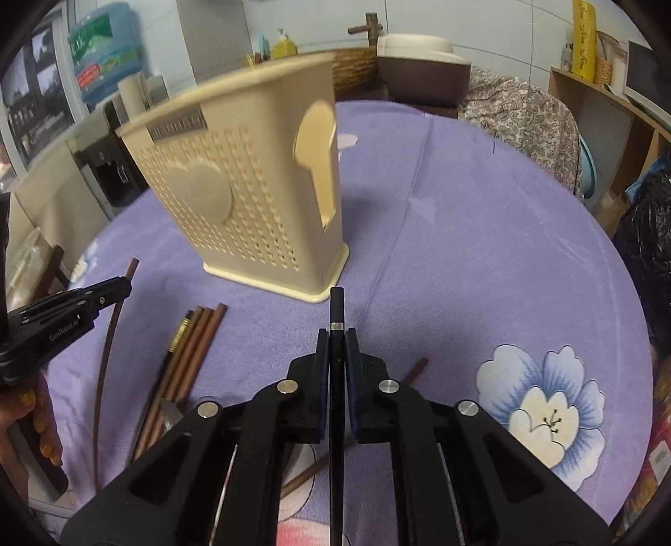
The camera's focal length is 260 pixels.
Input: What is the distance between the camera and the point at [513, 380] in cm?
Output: 13 centimetres
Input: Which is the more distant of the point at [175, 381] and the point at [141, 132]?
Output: the point at [175, 381]
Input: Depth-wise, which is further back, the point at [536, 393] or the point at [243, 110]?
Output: the point at [536, 393]
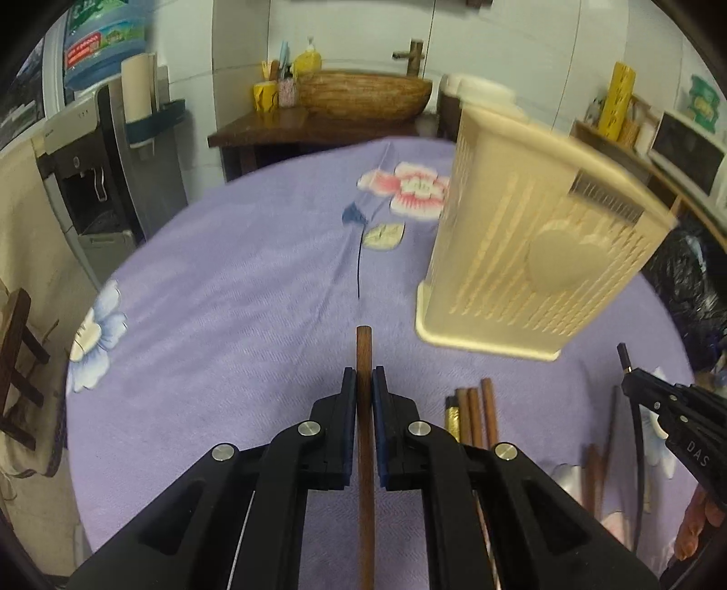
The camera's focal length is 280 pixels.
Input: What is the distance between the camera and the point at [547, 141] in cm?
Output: 8 centimetres
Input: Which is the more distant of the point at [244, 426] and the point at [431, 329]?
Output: the point at [431, 329]
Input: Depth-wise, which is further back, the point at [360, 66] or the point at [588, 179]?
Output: the point at [360, 66]
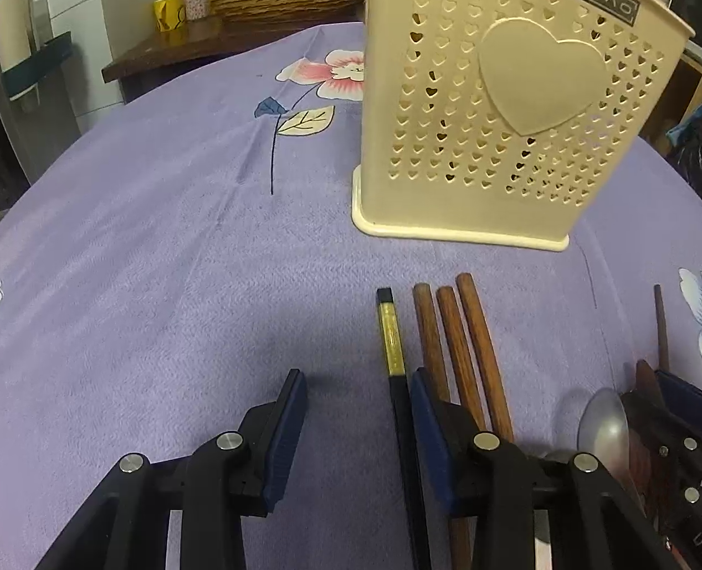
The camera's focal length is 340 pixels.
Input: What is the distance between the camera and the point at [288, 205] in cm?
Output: 18 centimetres
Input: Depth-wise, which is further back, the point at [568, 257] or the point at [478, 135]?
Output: the point at [568, 257]
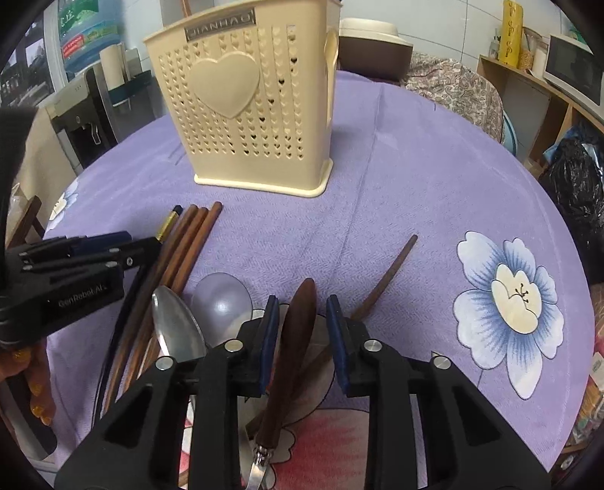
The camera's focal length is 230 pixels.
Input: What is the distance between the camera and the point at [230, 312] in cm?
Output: 12 centimetres
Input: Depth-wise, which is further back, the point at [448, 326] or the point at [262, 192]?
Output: the point at [262, 192]
